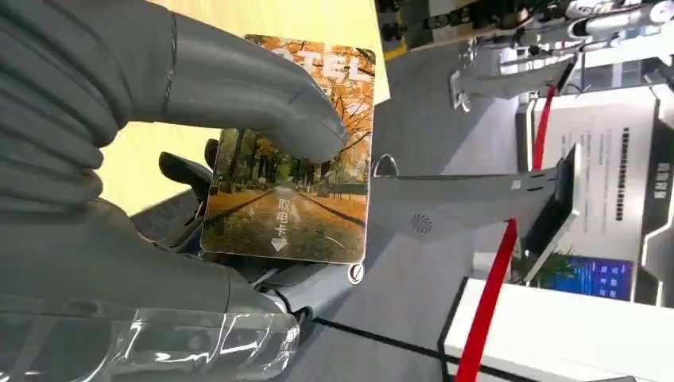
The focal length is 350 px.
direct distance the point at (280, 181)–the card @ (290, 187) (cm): 0.4
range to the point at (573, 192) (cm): 97.5
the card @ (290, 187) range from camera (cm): 11.5
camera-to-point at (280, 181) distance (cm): 11.6
